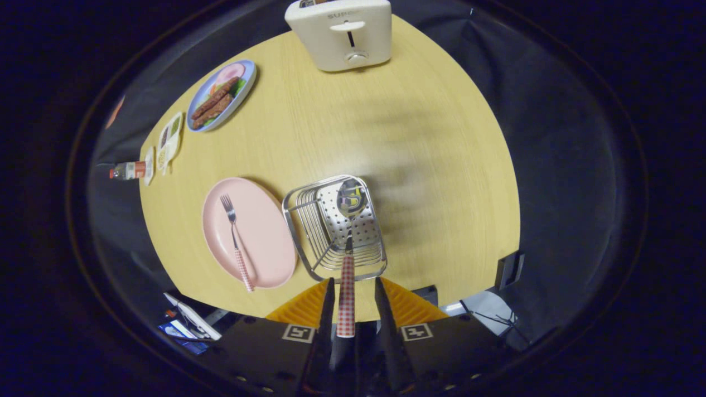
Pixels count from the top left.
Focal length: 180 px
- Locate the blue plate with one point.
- (246, 90)
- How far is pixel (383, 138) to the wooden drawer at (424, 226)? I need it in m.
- I don't see a wooden drawer.
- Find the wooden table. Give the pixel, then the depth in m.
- (432, 165), 0.229 metres
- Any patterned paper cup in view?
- No
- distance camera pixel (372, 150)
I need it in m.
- Pixel (372, 150) sits about 0.235 metres away.
